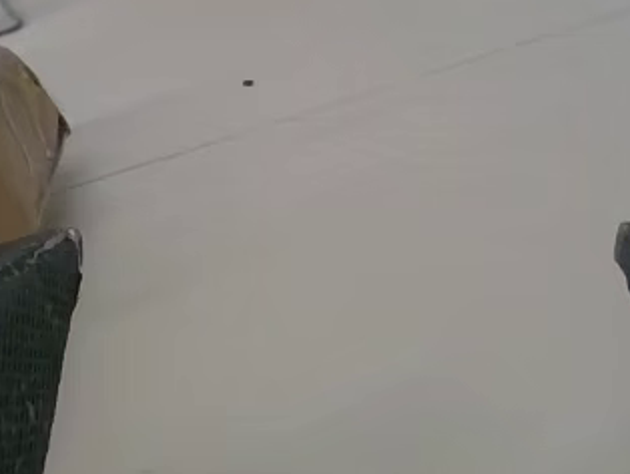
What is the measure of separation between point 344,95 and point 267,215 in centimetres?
8.7

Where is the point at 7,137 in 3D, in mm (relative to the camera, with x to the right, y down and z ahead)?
(-83, -27, 211)

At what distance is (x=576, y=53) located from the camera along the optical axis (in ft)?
1.02

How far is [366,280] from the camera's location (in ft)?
0.68

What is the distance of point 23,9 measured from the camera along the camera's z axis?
475 millimetres

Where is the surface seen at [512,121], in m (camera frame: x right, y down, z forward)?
(0.066, -0.039, 0.269)

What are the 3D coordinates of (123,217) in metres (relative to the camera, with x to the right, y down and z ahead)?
(-0.061, -0.006, 0.250)

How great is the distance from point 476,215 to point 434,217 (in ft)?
0.04

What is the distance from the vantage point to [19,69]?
9.34 inches

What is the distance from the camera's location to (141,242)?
238 millimetres

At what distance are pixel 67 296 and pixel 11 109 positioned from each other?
0.14m

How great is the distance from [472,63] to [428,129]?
0.06 m

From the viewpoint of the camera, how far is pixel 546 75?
11.65 inches

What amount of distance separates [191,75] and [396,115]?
106mm

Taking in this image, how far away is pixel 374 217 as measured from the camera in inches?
9.07

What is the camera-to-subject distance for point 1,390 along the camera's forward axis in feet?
0.24

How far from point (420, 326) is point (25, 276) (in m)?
0.12

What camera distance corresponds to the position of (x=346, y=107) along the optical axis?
296 millimetres
